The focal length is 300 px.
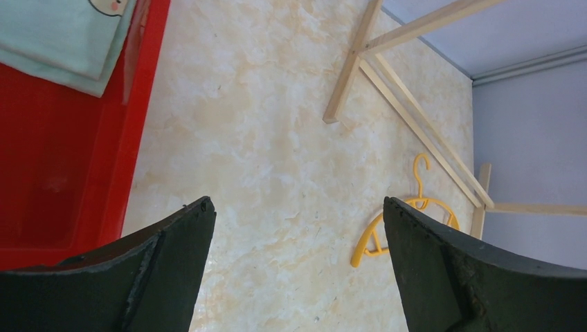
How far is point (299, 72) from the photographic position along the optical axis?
423 millimetres

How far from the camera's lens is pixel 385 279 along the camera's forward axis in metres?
0.53

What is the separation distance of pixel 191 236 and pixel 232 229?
23.3cm

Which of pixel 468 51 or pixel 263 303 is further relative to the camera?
pixel 468 51

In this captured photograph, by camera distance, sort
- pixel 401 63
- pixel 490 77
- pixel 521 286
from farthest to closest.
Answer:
pixel 490 77
pixel 401 63
pixel 521 286

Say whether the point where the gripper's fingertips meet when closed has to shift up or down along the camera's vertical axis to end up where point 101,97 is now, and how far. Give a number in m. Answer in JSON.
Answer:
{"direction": "up", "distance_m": 0.079}

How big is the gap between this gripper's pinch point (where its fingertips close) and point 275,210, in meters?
0.24

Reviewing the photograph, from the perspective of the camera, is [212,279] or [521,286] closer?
[521,286]

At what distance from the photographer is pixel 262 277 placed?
365 millimetres

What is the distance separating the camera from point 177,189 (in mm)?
305

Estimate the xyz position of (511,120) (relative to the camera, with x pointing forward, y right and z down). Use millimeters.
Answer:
(834, 602, -128)

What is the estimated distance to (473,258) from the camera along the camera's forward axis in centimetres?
7.4

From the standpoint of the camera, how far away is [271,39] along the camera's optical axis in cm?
39.4

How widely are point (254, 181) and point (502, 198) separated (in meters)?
0.78

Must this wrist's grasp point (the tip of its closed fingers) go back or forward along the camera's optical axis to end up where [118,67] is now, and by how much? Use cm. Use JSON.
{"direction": "forward", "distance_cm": 10.5}

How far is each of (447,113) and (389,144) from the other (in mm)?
281

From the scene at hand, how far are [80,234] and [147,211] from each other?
56 mm

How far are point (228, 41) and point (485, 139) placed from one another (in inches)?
32.56

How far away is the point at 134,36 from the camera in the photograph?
25.5 centimetres

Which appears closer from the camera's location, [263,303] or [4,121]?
[4,121]

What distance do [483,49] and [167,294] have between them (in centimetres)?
89.7

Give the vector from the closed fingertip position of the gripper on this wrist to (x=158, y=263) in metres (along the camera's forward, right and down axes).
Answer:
(-0.059, -0.042, 0.010)

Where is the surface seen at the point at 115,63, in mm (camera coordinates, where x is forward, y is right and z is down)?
(254, -156, -88)

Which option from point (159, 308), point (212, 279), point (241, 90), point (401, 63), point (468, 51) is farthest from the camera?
point (468, 51)

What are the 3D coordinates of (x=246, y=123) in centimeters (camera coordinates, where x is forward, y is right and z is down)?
(36.3, -6.3, -5.2)

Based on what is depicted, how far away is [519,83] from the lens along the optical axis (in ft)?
2.73

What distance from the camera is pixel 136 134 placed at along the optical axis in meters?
0.21
